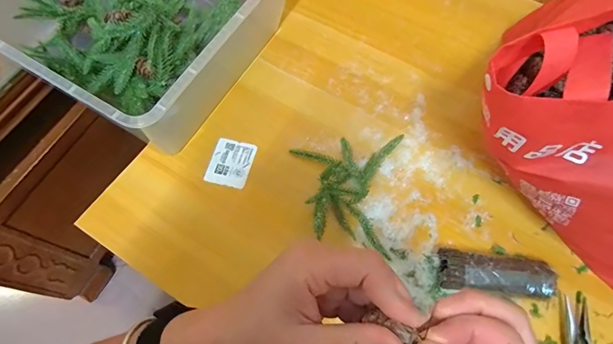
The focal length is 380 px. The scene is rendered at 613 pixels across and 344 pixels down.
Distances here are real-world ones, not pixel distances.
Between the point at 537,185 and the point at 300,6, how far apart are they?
0.408 meters

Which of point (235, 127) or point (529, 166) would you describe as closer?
point (529, 166)

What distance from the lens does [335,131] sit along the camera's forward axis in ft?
1.533

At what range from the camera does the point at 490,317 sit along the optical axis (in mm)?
184

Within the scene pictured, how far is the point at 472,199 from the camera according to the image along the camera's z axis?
423 millimetres

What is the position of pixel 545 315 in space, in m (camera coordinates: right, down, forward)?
(0.238, 0.143, 0.371)

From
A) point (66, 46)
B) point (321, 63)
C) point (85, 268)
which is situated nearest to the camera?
point (66, 46)

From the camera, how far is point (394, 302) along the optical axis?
18.3 cm

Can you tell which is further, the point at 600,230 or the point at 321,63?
the point at 321,63

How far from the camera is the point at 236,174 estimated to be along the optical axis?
17.71 inches

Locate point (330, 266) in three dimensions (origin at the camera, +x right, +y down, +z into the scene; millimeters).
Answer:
(12, 46, 186)

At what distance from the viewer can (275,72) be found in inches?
20.21

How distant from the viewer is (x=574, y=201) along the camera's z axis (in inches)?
12.75

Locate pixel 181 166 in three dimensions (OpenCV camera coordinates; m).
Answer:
(-0.150, -0.007, 0.458)

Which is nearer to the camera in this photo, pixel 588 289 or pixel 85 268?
pixel 588 289

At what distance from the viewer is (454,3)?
0.553 meters

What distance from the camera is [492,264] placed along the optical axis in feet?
1.204

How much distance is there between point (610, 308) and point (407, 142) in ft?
0.871

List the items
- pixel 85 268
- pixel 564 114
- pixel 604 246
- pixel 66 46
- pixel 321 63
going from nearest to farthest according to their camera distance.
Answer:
1. pixel 564 114
2. pixel 604 246
3. pixel 66 46
4. pixel 321 63
5. pixel 85 268

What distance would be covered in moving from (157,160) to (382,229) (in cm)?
27.6

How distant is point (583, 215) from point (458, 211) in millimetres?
115

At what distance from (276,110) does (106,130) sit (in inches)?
15.23

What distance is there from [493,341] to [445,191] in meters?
0.270
